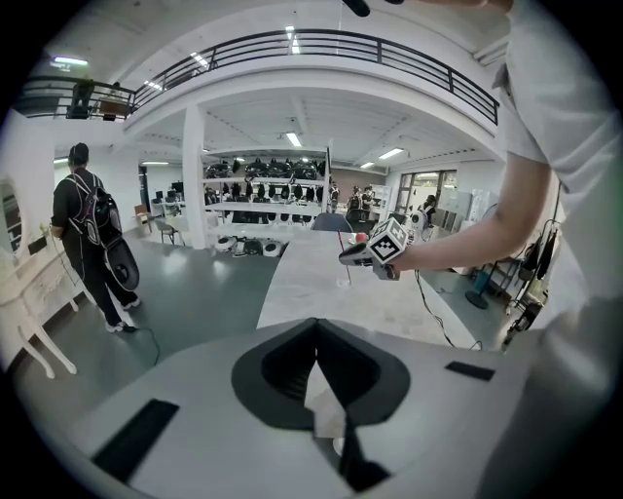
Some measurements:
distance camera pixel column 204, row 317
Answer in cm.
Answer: 112.3
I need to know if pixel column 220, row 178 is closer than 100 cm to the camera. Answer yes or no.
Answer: No.
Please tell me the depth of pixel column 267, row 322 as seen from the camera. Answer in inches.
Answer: 14.7
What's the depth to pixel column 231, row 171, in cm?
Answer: 213.4
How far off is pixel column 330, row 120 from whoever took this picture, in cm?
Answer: 262.9
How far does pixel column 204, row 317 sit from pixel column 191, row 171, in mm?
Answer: 2124
